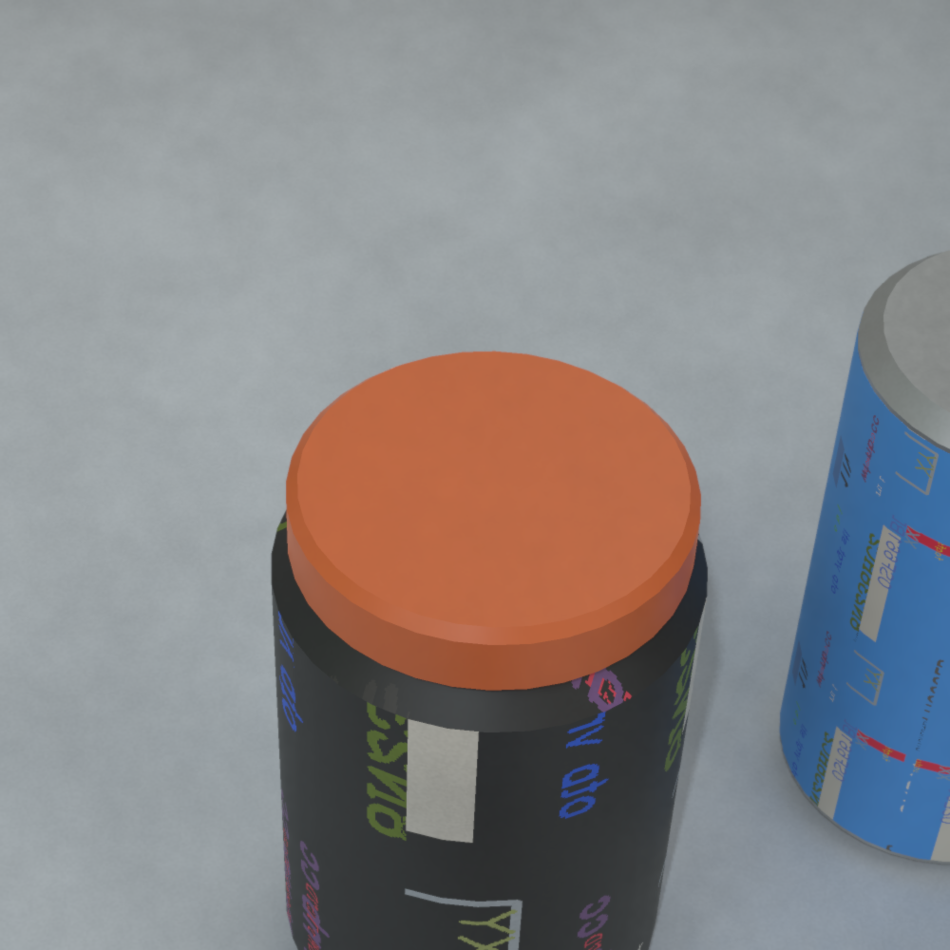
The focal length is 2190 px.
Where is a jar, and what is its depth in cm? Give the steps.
Pixel: (484, 658)
Edges: (275, 650), (697, 650)
Size in pixels = 697 - 275 = 422 px
Real size ~ 7.3 cm
Depth = focal length * real size / size in pixels = 2190 * 7.3 / 422 = 37.9 cm
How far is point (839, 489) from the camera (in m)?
0.43
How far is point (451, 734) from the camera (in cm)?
35.8
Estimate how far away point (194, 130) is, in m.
0.65
